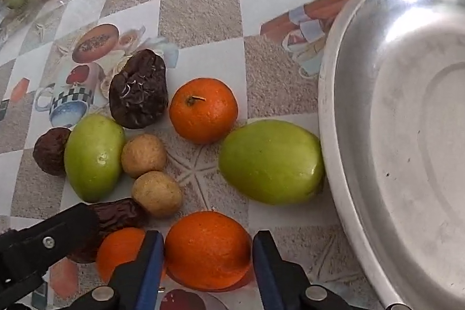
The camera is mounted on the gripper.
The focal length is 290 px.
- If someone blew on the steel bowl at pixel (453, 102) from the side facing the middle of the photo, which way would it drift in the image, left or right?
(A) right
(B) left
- (A)
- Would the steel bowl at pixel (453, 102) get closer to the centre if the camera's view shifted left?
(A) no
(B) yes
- (A)
